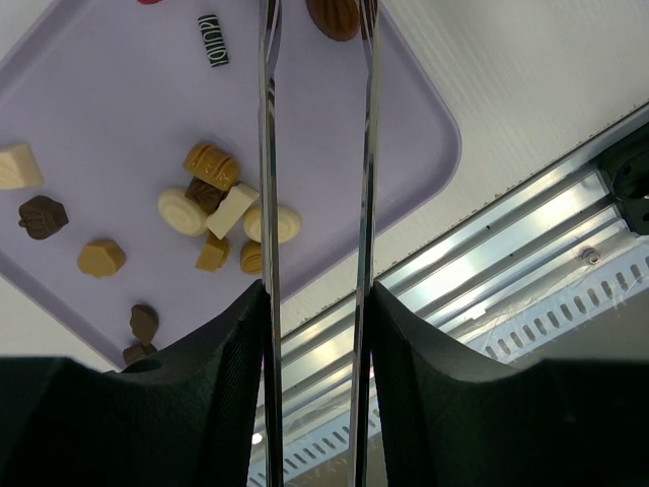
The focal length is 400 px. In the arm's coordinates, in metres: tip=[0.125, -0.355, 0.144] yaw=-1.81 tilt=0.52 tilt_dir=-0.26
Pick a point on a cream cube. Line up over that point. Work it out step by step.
Cream cube: at (241, 197)
Spot straight below the gripper: (316, 205)
Offset right in the image ≈ -0.046 m
Offset up in the image ≈ 0.010 m
Image right, in the arm's axes = (cos(yaw), sin(yaw)) = (cos(-1.81), sin(-1.81)) = (-0.237, -0.972)
Image up, in the arm's axes = (-sin(yaw), cos(yaw)) = (0.972, -0.237)
Move = offset right × image right + offset up × image up = -0.046 × (-0.237, -0.972) + 0.010 × (0.972, -0.237) = (0.021, 0.042) m
New position = tip + move = (0.125, -0.355) + (0.021, 0.042) = (0.146, -0.313) m
Distance to move = √(0.021² + 0.042²) = 0.047 m
Lined up before moving (within 0.02 m)? 0.047 ≥ 0.02, so no
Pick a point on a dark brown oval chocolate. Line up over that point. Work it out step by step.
Dark brown oval chocolate: at (337, 17)
Spot straight below the gripper: (316, 205)
Offset right in the image ≈ 0.012 m
Offset up in the image ≈ 0.110 m
Image right, in the arm's axes = (cos(yaw), sin(yaw)) = (cos(-1.81), sin(-1.81)) = (-0.237, -0.972)
Image up, in the arm's axes = (-sin(yaw), cos(yaw)) = (0.972, -0.237)
Move = offset right × image right + offset up × image up = 0.012 × (-0.237, -0.972) + 0.110 × (0.972, -0.237) = (0.104, -0.038) m
New position = tip + move = (0.125, -0.355) + (0.104, -0.038) = (0.229, -0.393) m
Distance to move = √(0.104² + (-0.038)²) = 0.111 m
Lined up before moving (within 0.02 m)? 0.111 ≥ 0.02, so no
